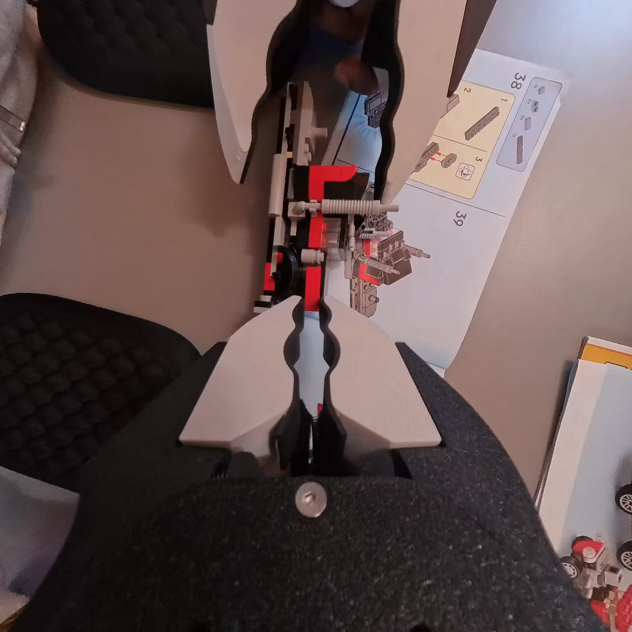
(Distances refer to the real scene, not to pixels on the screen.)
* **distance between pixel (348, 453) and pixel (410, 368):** 3.2 cm.
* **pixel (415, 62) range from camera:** 11.0 cm.
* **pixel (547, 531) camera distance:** 16.6 cm.
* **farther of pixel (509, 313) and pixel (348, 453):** Pixel (509, 313).
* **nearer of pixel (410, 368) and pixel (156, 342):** Pixel (410, 368).
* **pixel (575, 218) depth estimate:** 16.4 cm.
